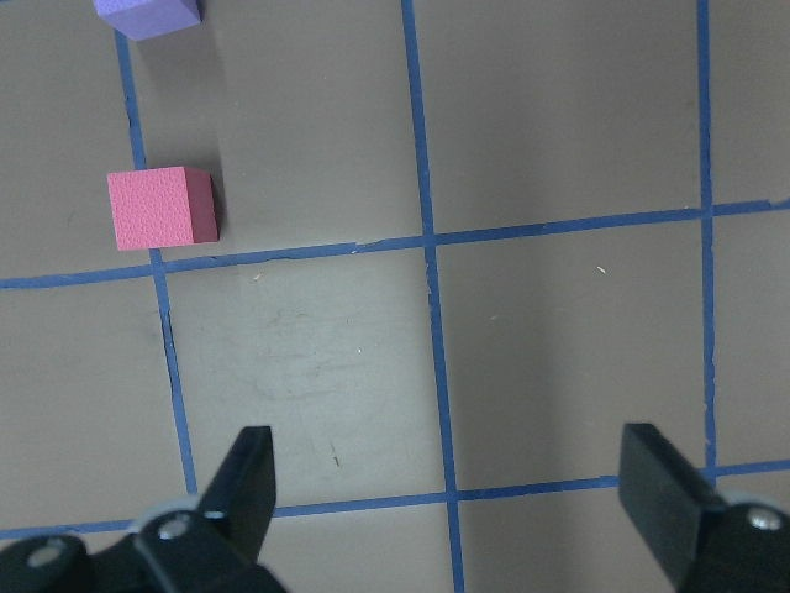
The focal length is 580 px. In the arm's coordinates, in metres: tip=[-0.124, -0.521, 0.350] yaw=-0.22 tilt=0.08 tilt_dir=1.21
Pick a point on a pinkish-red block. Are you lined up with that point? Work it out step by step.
Pinkish-red block: pixel (163, 206)
Going straight down, the gripper lands at: (423, 288)
Offset right in the image ≈ -0.199 m
Offset up in the image ≈ 0.073 m
Image right, in the arm's axes = (cos(yaw), sin(yaw)) = (cos(-0.22), sin(-0.22)) = (0.976, -0.218)
Image up, in the arm's axes = (-sin(yaw), cos(yaw)) = (0.218, 0.976)
Move = offset right × image right + offset up × image up = -0.199 × (0.976, -0.218) + 0.073 × (0.218, 0.976) = (-0.178, 0.115) m
Target = tip + move = (-0.124, -0.521) + (-0.178, 0.115) = (-0.302, -0.406) m
Length of the move = √((-0.178)² + 0.115²) = 0.212 m
Lined up (within 0.02 m)? 0.212 ≥ 0.02, so no
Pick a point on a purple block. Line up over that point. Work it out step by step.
Purple block: pixel (141, 19)
Going straight down, the gripper lands at: (423, 288)
Offset right in the image ≈ -0.213 m
Offset up in the image ≈ 0.217 m
Image right, in the arm's axes = (cos(yaw), sin(yaw)) = (cos(-0.22), sin(-0.22)) = (0.976, -0.218)
Image up, in the arm's axes = (-sin(yaw), cos(yaw)) = (0.218, 0.976)
Move = offset right × image right + offset up × image up = -0.213 × (0.976, -0.218) + 0.217 × (0.218, 0.976) = (-0.161, 0.258) m
Target = tip + move = (-0.124, -0.521) + (-0.161, 0.258) = (-0.285, -0.263) m
Length of the move = √((-0.161)² + 0.258²) = 0.304 m
Lined up already (within 0.02 m)? 0.304 ≥ 0.02, so no
